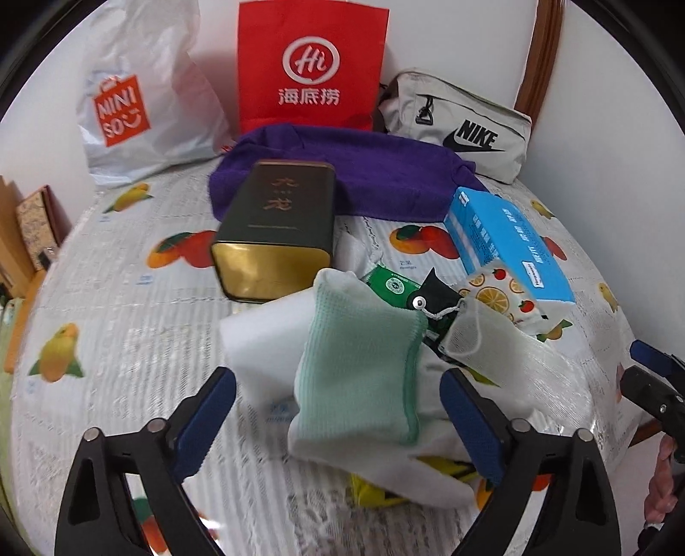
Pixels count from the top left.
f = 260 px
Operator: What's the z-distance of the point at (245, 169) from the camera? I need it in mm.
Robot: 252mm
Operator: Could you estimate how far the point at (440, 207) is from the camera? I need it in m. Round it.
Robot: 0.27m
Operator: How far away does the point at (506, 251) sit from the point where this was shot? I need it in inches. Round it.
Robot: 7in
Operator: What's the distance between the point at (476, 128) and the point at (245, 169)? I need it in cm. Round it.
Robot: 42cm
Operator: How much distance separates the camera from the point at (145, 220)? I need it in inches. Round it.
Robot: 10in
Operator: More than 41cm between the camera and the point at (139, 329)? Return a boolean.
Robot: false
